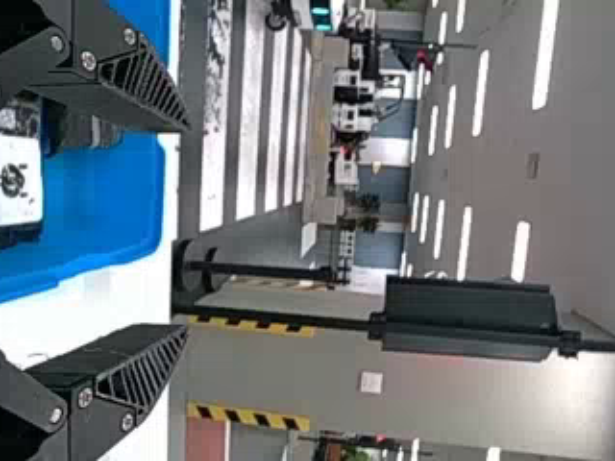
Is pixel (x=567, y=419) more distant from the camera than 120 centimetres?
yes
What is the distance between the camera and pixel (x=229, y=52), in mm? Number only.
2918
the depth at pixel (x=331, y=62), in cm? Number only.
673.9
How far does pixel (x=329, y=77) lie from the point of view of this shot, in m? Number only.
7.206
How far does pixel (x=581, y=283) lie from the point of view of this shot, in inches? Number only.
118.1
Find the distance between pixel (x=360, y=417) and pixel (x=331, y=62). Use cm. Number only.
574.8
